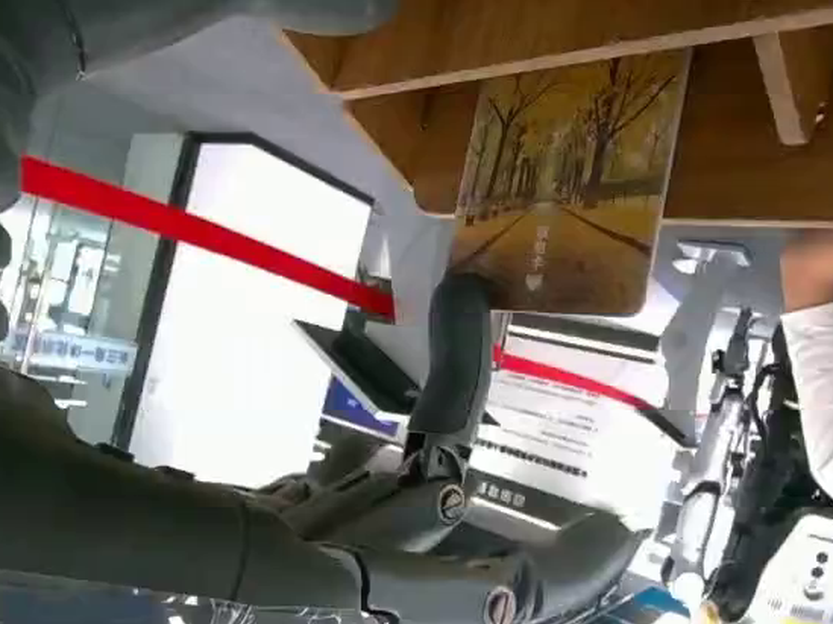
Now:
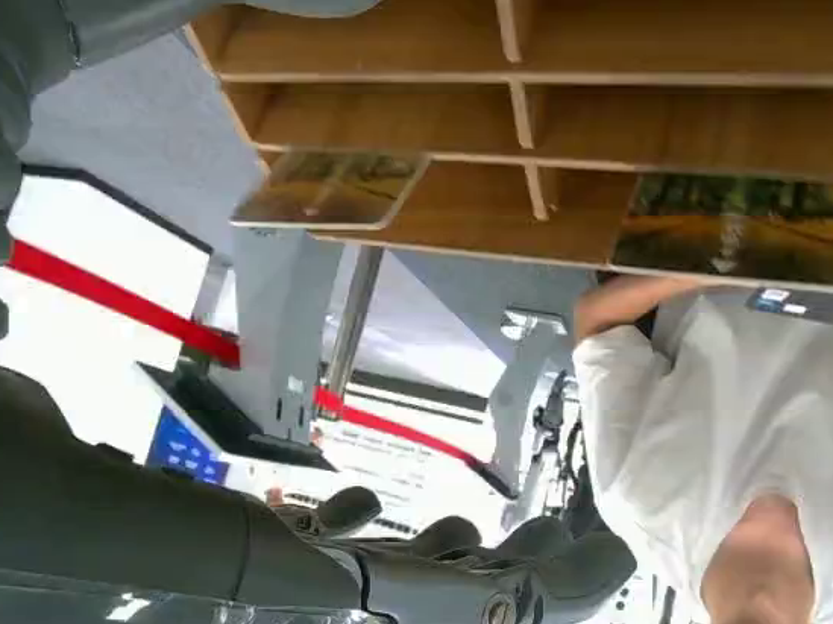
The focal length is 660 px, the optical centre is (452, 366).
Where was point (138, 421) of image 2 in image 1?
[315, 370]
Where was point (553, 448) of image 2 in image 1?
[736, 396]
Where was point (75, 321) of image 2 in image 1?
[254, 278]
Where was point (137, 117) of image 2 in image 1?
[292, 74]
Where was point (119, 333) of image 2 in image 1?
[293, 288]
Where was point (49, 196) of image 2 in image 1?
[224, 162]
